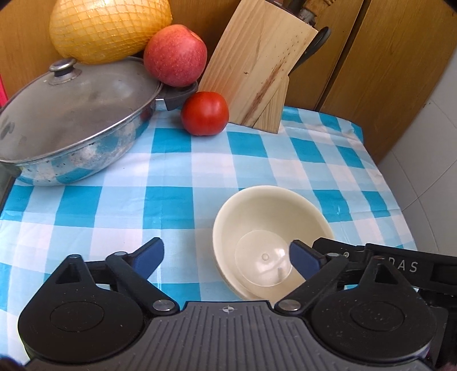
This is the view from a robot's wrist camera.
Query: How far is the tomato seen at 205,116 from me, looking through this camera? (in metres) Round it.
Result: ~0.27 metres
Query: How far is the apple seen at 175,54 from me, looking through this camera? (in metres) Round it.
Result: ~0.20 metres
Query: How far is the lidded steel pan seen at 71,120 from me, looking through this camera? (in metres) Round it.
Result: ~0.26 metres
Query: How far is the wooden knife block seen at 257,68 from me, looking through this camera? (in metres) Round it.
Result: ~0.27 metres
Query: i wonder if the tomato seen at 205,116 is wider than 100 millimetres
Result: Nope
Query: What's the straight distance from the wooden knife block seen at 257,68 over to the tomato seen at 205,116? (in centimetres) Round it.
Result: ~10 centimetres
